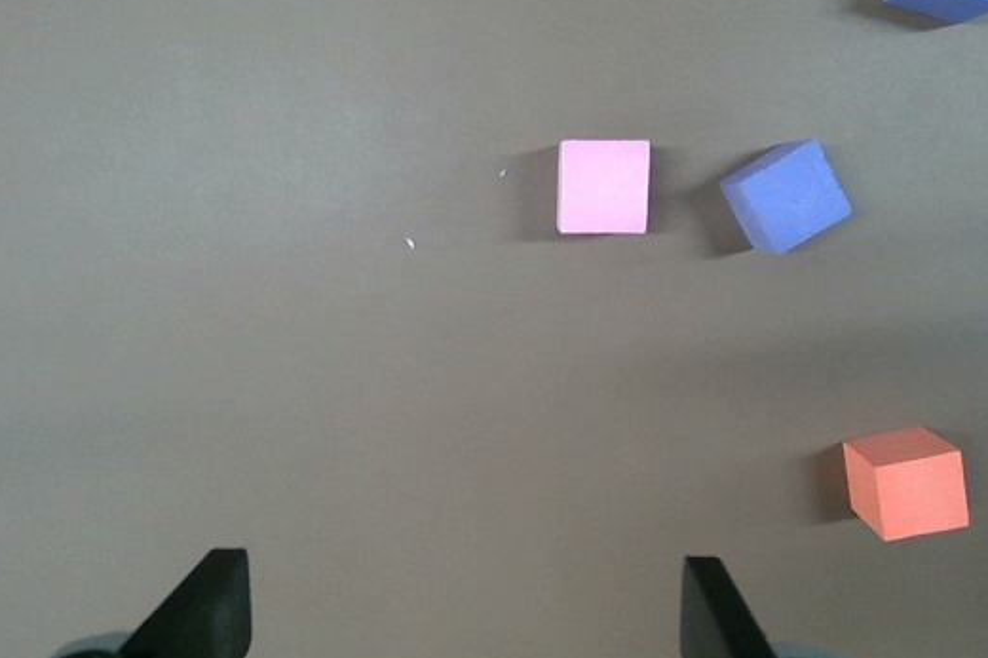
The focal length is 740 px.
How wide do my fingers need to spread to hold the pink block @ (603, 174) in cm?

Somewhere near 6.0 centimeters.

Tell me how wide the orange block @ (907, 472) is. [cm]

Best guess: 7.9 centimeters.

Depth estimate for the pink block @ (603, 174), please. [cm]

50.2 centimeters, roughly.

